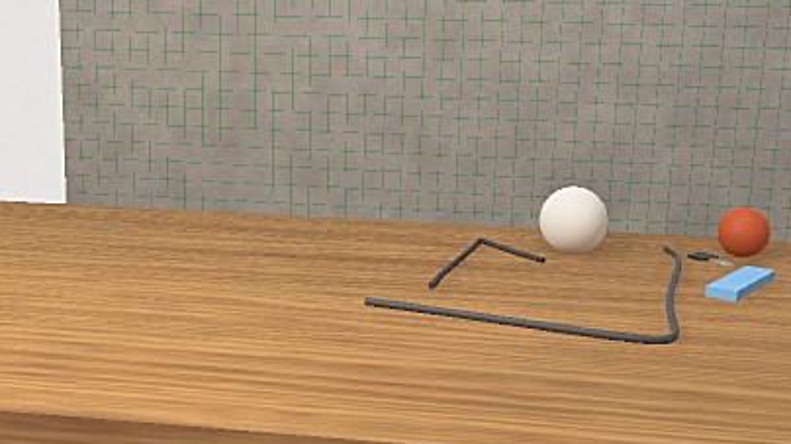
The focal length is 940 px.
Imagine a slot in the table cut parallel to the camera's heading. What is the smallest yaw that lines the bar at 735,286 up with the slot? around 37°
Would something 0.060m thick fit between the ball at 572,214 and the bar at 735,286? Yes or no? yes
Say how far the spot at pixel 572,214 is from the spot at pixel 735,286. around 0.150m
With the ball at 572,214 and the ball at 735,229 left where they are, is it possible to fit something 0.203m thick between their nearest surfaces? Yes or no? no
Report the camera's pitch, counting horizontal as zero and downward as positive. around 10°
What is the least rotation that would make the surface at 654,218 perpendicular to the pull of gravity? around 90°
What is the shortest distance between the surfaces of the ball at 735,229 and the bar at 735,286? around 0.055m
